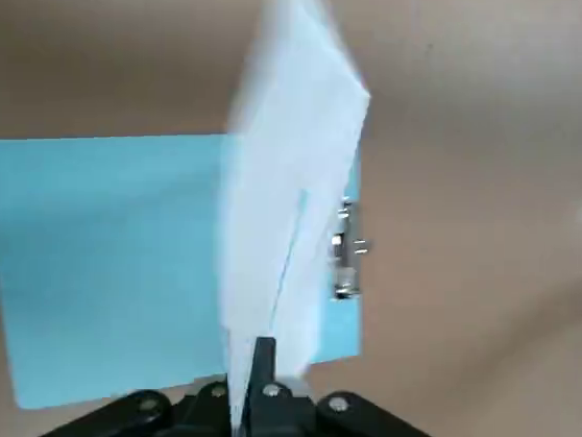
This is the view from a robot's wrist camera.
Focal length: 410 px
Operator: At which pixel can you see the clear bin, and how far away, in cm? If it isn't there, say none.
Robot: none
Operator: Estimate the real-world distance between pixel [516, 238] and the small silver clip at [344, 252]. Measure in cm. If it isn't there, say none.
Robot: Around 20.5 cm.
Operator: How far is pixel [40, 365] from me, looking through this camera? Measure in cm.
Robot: Around 32.1 cm.
